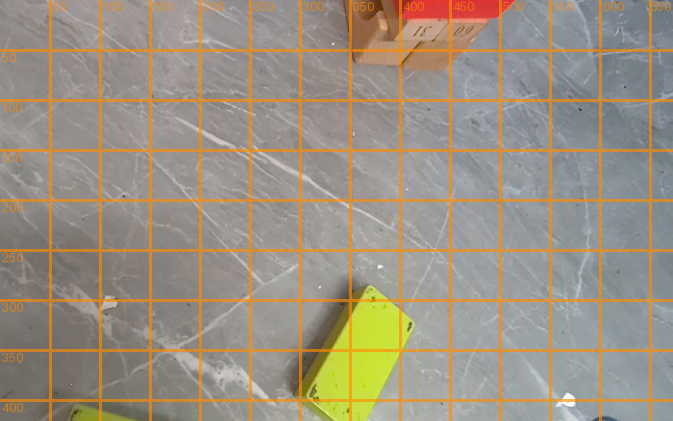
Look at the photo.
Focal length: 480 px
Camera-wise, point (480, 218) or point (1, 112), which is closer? Point (1, 112)
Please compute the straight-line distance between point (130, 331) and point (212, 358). Around 3.8 centimeters
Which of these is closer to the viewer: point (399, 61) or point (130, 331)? Point (130, 331)
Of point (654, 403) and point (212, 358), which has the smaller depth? Point (212, 358)
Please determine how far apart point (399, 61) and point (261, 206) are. Around 12.1 centimeters
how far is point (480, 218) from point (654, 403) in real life Around 14.5 centimeters
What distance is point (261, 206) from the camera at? Around 23.9 centimeters
